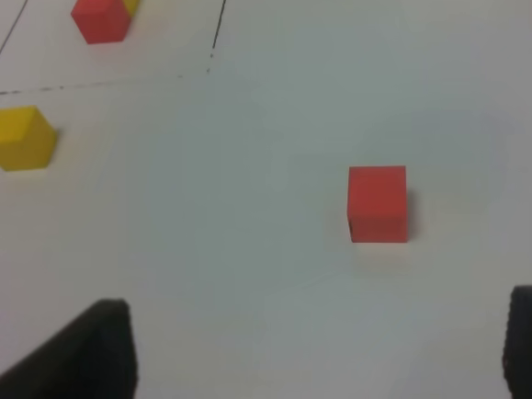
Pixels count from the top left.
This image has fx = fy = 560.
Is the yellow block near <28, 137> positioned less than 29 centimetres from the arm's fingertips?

No

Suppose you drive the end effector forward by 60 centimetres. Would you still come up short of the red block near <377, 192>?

No

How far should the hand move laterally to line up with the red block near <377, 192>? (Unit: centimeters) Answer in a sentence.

Compared with the fingertips, the red block near <377, 192> sits off to the side by 6.0 centimetres right.

